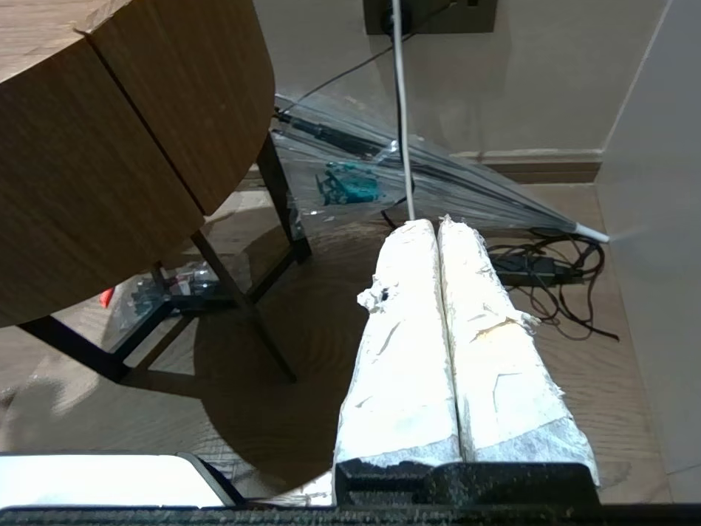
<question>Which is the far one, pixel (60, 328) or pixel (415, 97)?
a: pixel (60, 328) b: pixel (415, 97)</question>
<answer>b</answer>
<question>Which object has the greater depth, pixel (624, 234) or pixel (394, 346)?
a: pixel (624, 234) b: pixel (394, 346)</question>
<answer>a</answer>
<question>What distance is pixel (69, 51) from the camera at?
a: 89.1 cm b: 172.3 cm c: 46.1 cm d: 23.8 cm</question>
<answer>d</answer>
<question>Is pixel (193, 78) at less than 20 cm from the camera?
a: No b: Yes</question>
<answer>a</answer>
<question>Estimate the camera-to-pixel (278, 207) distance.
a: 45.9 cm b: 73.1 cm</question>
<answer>b</answer>
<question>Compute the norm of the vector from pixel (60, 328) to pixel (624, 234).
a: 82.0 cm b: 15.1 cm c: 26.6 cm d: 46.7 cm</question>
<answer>a</answer>
